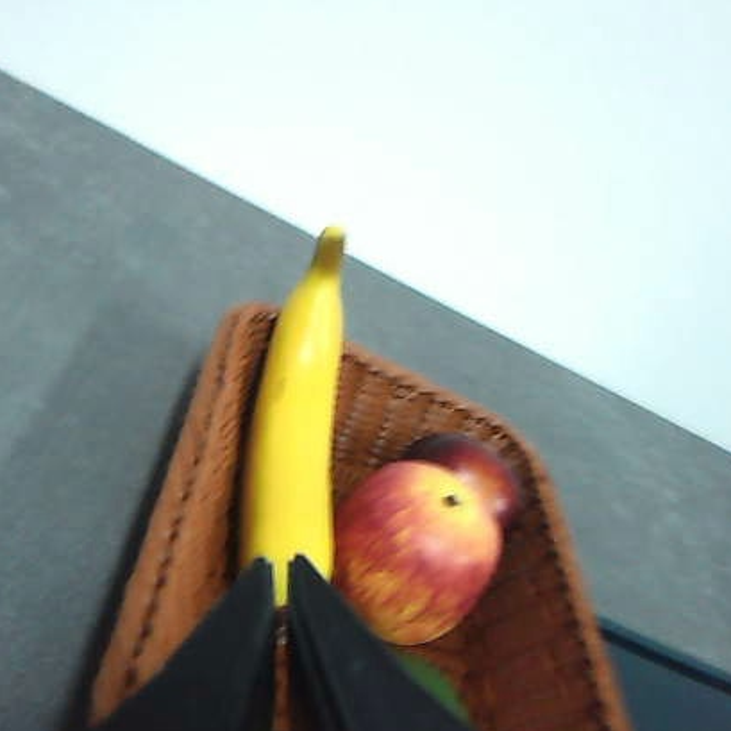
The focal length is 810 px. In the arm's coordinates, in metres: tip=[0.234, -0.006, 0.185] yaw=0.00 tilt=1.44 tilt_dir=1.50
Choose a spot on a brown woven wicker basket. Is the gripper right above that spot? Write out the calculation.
Brown woven wicker basket: at (524, 660)
Where the gripper would land: below the image
Gap right in the image ≈ 0.175 m
Gap up in the image ≈ 0.154 m
Image right, in the arm's axes = (cos(yaw), sin(yaw)) = (cos(0.00), sin(0.00)) = (1.000, 0.000)
Image up, in the arm's axes = (-sin(yaw), cos(yaw)) = (0.000, 1.000)
Move = gap right × image right + gap up × image up = 0.175 × (1.000, 0.000) + 0.154 × (0.000, 1.000) = (0.175, 0.154) m
Goal = tip + move = (0.234, -0.006) + (0.175, 0.154) = (0.409, 0.148) m
Distance to move = √(0.175² + 0.154²) = 0.233 m
Lined up (within 0.02 m)? 0.233 ≥ 0.02, so no
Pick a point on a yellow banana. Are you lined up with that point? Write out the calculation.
Yellow banana: at (286, 513)
Where the gripper would land: below the image
Gap right in the image ≈ 0.052 m
Gap up in the image ≈ 0.163 m
Image right, in the arm's axes = (cos(yaw), sin(yaw)) = (cos(0.00), sin(0.00)) = (1.000, 0.000)
Image up, in the arm's axes = (-sin(yaw), cos(yaw)) = (0.000, 1.000)
Move = gap right × image right + gap up × image up = 0.052 × (1.000, 0.000) + 0.163 × (0.000, 1.000) = (0.052, 0.163) m
Goal = tip + move = (0.234, -0.006) + (0.052, 0.163) = (0.286, 0.157) m
Distance to move = √(0.052² + 0.163²) = 0.171 m
Lined up (within 0.02 m)? 0.171 ≥ 0.02, so no
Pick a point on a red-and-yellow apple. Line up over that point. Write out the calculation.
Red-and-yellow apple: at (417, 531)
Where the gripper would land: below the image
Gap right in the image ≈ 0.102 m
Gap up in the image ≈ 0.161 m
Image right, in the arm's axes = (cos(yaw), sin(yaw)) = (cos(0.00), sin(0.00)) = (1.000, 0.000)
Image up, in the arm's axes = (-sin(yaw), cos(yaw)) = (0.000, 1.000)
Move = gap right × image right + gap up × image up = 0.102 × (1.000, 0.000) + 0.161 × (0.000, 1.000) = (0.102, 0.161) m
Goal = tip + move = (0.234, -0.006) + (0.102, 0.161) = (0.336, 0.155) m
Distance to move = √(0.102² + 0.161²) = 0.191 m
Lined up to begin with (within 0.02 m)? 0.191 ≥ 0.02, so no
